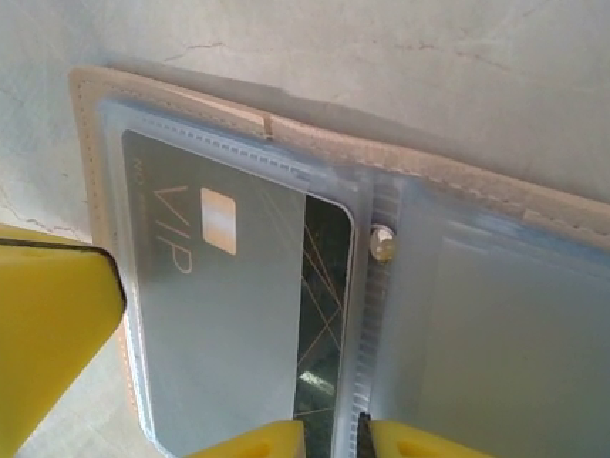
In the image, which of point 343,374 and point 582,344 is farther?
point 343,374

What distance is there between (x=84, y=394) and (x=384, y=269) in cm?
15.4

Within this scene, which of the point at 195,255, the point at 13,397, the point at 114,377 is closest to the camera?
the point at 13,397

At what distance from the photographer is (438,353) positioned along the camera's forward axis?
8.9 centimetres

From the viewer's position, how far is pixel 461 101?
0.074 m

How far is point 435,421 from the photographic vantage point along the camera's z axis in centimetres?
9.5

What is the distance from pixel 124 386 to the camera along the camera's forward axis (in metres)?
0.175

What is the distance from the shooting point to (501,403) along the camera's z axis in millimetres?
85

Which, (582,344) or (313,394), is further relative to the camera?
(313,394)

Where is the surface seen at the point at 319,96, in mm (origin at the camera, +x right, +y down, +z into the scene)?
(2, -21, 88)

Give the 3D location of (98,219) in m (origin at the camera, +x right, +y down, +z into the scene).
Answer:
(-0.054, -0.002, 0.147)

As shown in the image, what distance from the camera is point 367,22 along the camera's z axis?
0.079 meters

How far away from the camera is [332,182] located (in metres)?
0.091

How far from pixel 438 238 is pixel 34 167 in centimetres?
12.7

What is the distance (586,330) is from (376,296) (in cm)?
3.3

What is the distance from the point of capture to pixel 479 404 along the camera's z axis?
0.087 meters

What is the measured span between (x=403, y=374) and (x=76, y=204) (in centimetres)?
10.4

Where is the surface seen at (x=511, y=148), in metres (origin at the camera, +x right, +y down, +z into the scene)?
(0.027, -0.010, 0.072)

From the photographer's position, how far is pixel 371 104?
83mm

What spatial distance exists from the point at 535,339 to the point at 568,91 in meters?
0.034

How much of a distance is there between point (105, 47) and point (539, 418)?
0.109m

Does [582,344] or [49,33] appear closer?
[582,344]

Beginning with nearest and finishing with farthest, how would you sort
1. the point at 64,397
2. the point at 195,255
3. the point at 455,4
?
the point at 455,4, the point at 195,255, the point at 64,397
